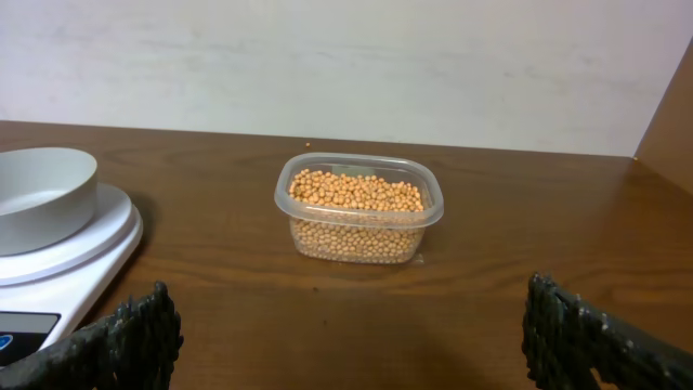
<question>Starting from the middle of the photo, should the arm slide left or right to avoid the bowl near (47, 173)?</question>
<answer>Right</answer>
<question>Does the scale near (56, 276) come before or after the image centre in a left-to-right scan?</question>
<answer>Before</answer>
